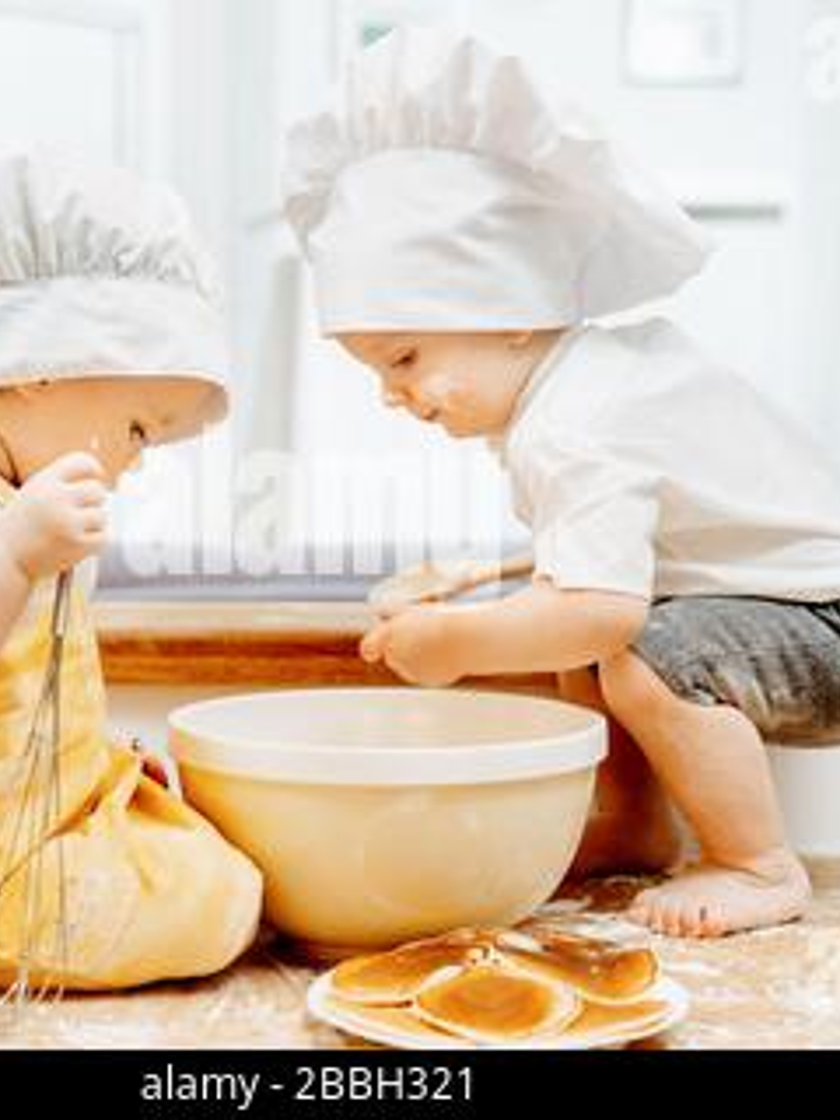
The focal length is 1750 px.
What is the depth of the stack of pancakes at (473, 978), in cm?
91.4
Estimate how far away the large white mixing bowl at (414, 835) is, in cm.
101.0
